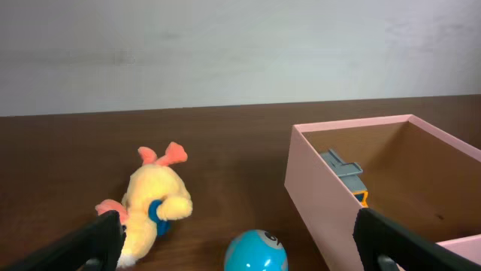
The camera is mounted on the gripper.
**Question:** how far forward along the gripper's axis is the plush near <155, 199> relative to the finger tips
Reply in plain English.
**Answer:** In the gripper's forward direction, the gap from the tips to the plush near <155, 199> measures 0.139 m.

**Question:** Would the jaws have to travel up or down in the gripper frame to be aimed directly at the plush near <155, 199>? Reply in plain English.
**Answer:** For pointing at the plush near <155, 199>, the required vertical shift in the end effector's frame is down.

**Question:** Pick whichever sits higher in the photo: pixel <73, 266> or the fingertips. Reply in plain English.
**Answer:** In the photo, the fingertips appear higher than pixel <73, 266>.

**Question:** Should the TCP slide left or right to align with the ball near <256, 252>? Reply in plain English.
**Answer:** In the photo, the ball near <256, 252> is found to the right of the gripper.

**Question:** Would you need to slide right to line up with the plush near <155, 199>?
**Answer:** no

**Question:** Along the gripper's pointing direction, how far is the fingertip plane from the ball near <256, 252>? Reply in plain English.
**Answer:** For the fingertips to be even with the ball near <256, 252>, the arm must advance 0.072 m.

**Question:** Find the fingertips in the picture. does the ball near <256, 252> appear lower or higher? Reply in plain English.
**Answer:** The ball near <256, 252> is lower in the picture.

